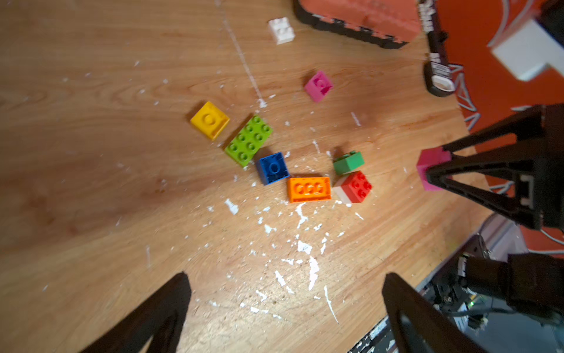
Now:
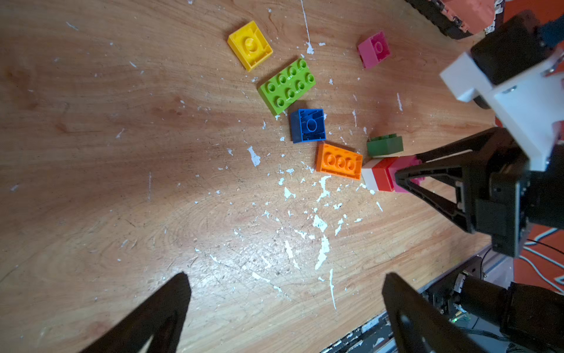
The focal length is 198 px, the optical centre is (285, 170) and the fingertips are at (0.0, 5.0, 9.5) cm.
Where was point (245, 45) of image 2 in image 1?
[205, 121]
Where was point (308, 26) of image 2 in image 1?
[257, 86]
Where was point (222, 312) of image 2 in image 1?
[230, 350]
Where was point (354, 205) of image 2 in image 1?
[334, 222]
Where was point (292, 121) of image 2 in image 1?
[259, 167]
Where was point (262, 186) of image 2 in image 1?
[244, 229]
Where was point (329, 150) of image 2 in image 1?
[297, 182]
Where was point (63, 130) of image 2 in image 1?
[75, 232]
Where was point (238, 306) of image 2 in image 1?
[243, 341]
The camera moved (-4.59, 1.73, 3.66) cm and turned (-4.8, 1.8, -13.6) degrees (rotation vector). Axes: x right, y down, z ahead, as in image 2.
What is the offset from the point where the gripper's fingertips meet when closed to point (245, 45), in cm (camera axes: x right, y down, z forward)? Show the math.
Match in image 1: (205, 121)
Lens distortion: small, but non-square pixels can throw off triangulation
Depth by eye ~ 18.8 cm
Right of the camera ~ -3.8 cm
Down from the camera ~ -11.1 cm
Offset = (right, down, depth) - fingertips = (-3.8, -11.1, 18.8) - (0.0, 5.0, 9.5) = (-3.8, -16.1, 9.3) cm
Between the fingers? no
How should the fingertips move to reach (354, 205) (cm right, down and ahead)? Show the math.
Match in image 1: (334, 222)
Lens distortion: small
With the camera's turn undone = (334, 222) rotated by (4.8, -1.8, 13.6) degrees = (315, 213)
Shift in x = 315 - 354 = -39 px
Pixels from centre = 315 - 285 = 30 px
Depth = (focal length * move right - pixels from centre * move ahead) / shift = (198 * (-4.59) - 30 * 3.66) / (-39) = (-908.82 - 109.8) / (-39) = -1018.62 / (-39) = 26.1 cm
Right of the camera ~ 9.2 cm
Down from the camera ~ 4.3 cm
Offset = (right, down, depth) - fingertips = (9.2, 4.3, 26.1) - (0.0, 5.0, 9.5) = (9.2, -0.7, 16.6) cm
Between the fingers? no
